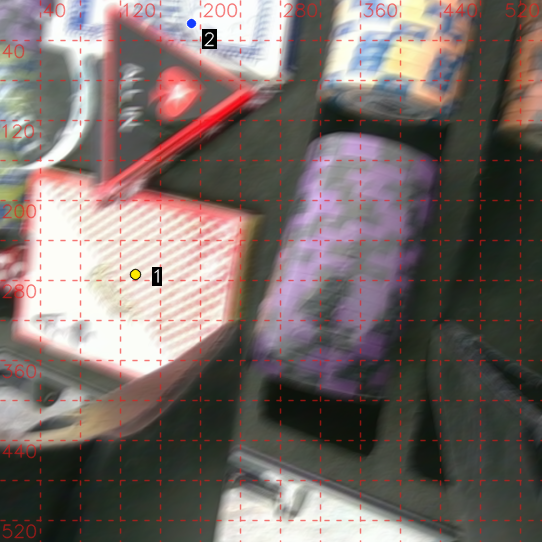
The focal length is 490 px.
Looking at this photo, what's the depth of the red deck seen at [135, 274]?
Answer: 6.6in
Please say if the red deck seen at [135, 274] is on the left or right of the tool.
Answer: Left
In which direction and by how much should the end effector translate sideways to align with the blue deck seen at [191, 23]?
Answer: Left: 1.8in
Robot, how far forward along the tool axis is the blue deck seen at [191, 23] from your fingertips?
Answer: 3.0in
